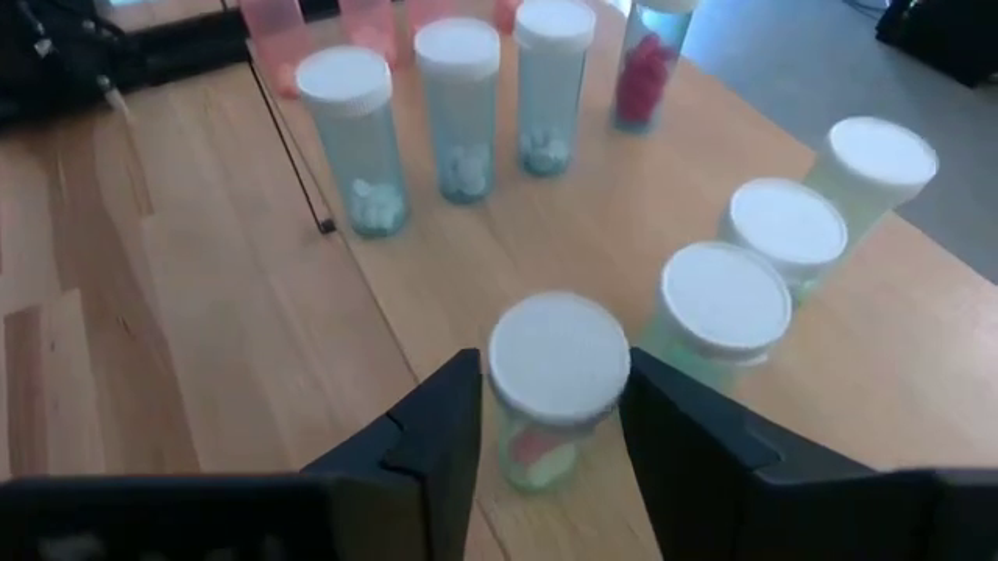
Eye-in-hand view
Q1. How far do the arm's fingertips sit from the white round cap located at (559,390)?
A1. 2.1 cm.

